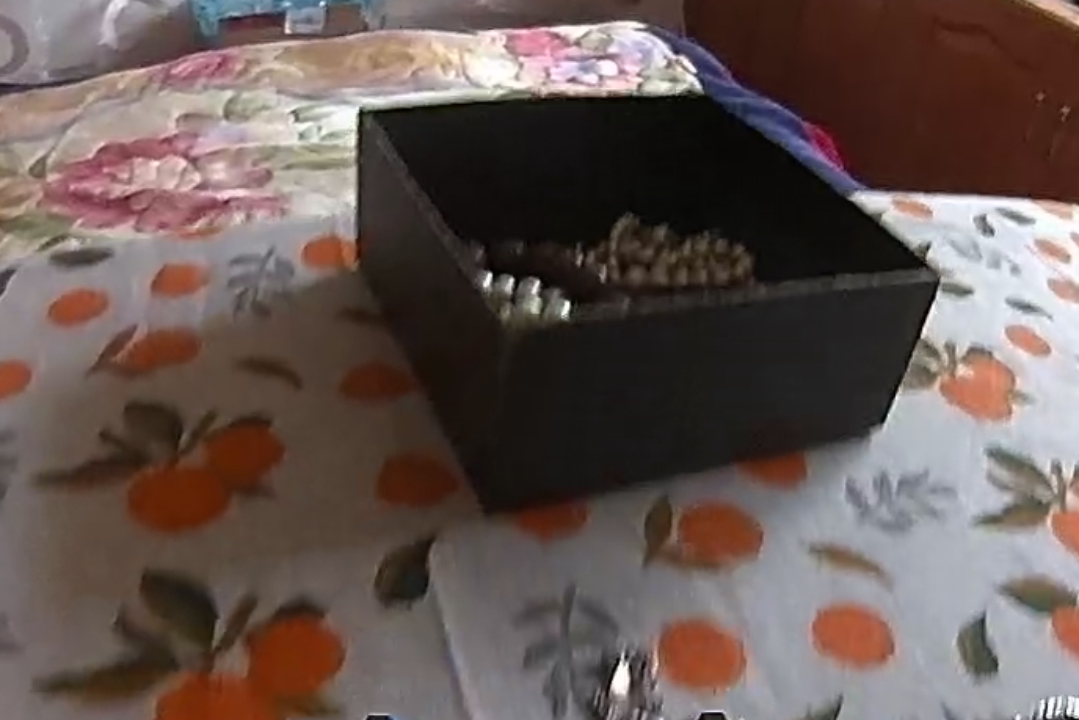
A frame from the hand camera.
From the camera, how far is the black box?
Approx. 23.7 centimetres.

